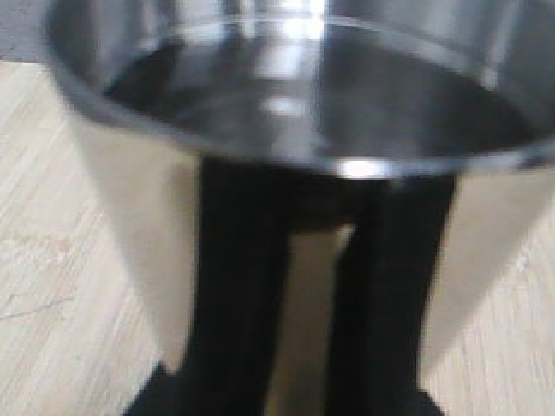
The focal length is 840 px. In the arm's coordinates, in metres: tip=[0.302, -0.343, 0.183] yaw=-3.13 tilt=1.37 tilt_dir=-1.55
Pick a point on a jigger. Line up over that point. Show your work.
Jigger: pixel (326, 127)
Going straight down, the gripper lands at: (280, 392)
Error right in the image ≈ 0.004 m
Error up in the image ≈ -0.002 m
Image right, in the arm's axes = (cos(yaw), sin(yaw)) = (cos(-3.13), sin(-3.13)) = (-1.000, -0.012)
Image up, in the arm's axes = (-sin(yaw), cos(yaw)) = (0.012, -1.000)
Move = error right × image right + error up × image up = 0.004 × (-1.000, -0.012) + (-0.002) × (0.012, -1.000) = (-0.004, 0.002) m
Goal = tip + move = (0.302, -0.343) + (-0.004, 0.002) = (0.298, -0.341) m
Distance to move = √((-0.004)² + 0.002²) = 0.004 m
Lined up before the move (within 0.02 m)? 0.004 < 0.02, so yes
